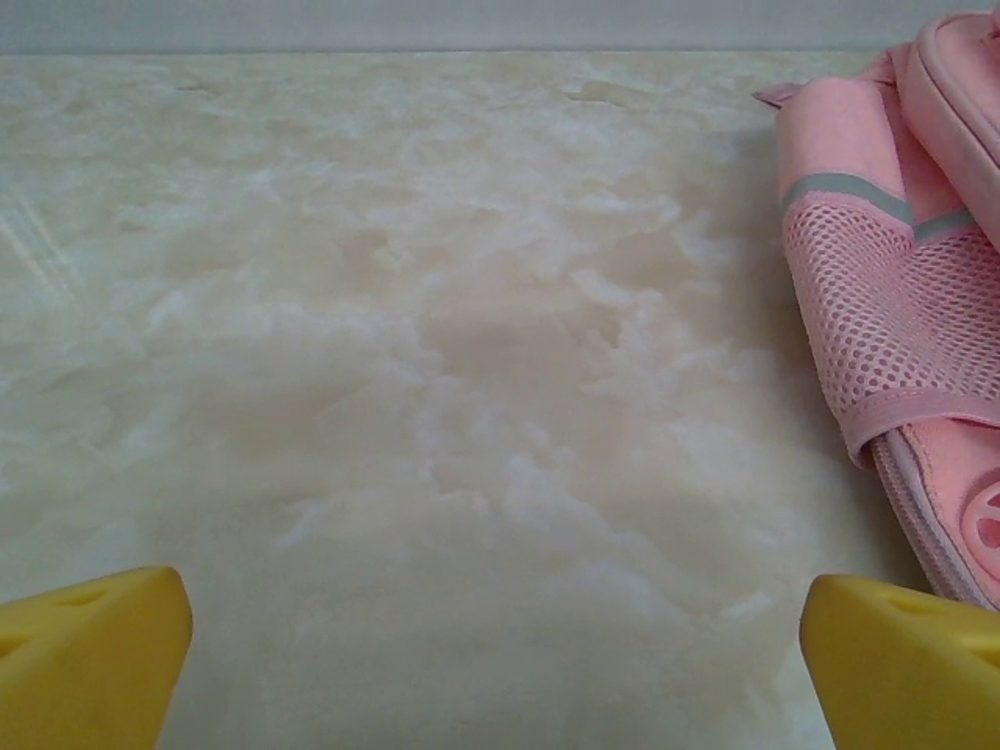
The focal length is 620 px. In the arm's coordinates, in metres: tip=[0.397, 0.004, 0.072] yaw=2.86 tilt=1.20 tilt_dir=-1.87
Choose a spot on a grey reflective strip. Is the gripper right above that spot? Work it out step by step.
Grey reflective strip: pixel (844, 186)
Spot straight below the gripper: (480, 711)
Gap right in the image ≈ 0.117 m
Gap up in the image ≈ 0.147 m
Image right, in the arm's axes = (cos(yaw), sin(yaw)) = (cos(2.86), sin(2.86)) = (-0.961, 0.278)
Image up, in the arm's axes = (-sin(yaw), cos(yaw)) = (-0.278, -0.961)
Move = gap right · image right + gap up · image up = 0.117 · (-0.961, 0.278) + 0.147 · (-0.278, -0.961) = (-0.153, -0.109) m
New position = tip + move = (0.397, 0.004) + (-0.153, -0.109) = (0.244, -0.105) m
Distance to move = √((-0.153)² + (-0.109)²) = 0.188 m
Lined up (within 0.02 m)? 0.188 ≥ 0.02, so no
